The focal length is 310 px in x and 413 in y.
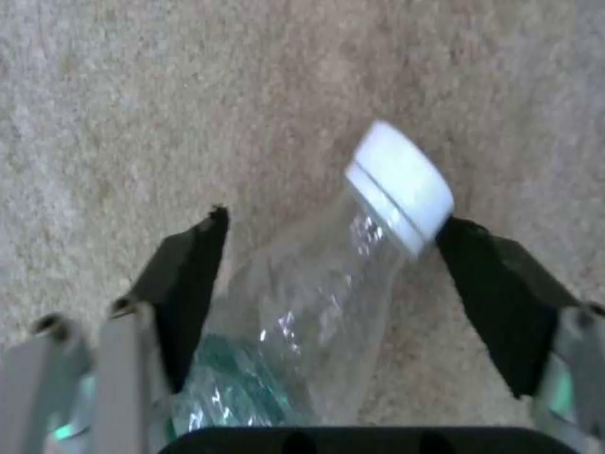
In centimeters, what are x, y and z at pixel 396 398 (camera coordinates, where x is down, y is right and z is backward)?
(5.4, 4.0, -12.9)

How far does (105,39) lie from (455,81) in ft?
0.445

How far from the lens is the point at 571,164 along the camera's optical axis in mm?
110

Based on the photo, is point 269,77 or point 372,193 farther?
point 269,77

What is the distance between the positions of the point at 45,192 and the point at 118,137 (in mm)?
44

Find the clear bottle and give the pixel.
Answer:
(315, 315)

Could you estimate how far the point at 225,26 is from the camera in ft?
0.385

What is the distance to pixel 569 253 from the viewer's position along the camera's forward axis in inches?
4.52

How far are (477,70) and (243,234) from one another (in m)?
0.101

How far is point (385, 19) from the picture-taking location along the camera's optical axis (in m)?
0.113

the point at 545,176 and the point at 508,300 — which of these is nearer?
the point at 508,300

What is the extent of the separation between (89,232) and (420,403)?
0.155 meters

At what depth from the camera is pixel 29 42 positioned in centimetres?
12.6

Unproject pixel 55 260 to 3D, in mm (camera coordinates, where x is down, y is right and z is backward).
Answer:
(11, -116, -144)

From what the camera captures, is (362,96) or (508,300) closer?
(508,300)

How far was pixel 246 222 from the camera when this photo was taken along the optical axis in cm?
12.9

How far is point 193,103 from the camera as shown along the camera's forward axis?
0.400 ft

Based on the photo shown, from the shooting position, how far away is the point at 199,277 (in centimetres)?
9.5
